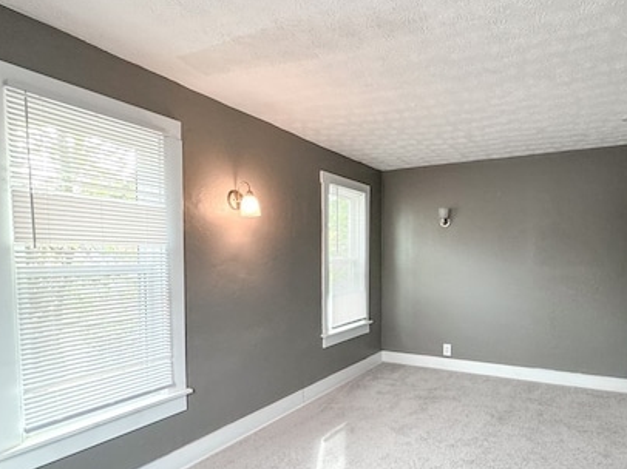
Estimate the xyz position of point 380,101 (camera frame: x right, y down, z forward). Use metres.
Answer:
(0.48, -0.88, 2.80)

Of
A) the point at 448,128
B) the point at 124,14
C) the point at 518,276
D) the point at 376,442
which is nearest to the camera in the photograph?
the point at 124,14

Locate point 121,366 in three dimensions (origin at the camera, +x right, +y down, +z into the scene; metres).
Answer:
(-1.03, 0.74, 2.29)

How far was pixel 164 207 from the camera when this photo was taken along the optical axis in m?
2.56

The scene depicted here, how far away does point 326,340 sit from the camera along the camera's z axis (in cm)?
385

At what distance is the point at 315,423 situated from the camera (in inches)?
122

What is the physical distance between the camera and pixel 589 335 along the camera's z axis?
355 cm

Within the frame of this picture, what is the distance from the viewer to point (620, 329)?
3.41 meters

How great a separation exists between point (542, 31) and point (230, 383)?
2794mm

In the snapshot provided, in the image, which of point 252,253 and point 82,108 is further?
point 252,253

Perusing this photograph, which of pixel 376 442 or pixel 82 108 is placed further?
pixel 376 442

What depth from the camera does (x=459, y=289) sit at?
4.35m

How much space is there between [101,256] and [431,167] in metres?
3.53

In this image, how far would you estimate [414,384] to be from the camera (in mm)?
3890

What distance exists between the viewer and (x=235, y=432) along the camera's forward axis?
2865mm

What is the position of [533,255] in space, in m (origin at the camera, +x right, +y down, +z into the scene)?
(2.32, 0.22, 3.92)

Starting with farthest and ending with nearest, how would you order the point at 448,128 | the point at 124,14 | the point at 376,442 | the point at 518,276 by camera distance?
the point at 518,276 > the point at 448,128 > the point at 376,442 > the point at 124,14

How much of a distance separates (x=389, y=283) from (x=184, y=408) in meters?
2.92

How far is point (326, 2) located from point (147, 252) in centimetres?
160

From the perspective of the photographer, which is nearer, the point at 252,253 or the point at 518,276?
the point at 252,253

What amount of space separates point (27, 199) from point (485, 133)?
3.15 meters

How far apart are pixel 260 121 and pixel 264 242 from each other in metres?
0.92

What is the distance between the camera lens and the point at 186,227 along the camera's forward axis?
8.78 ft
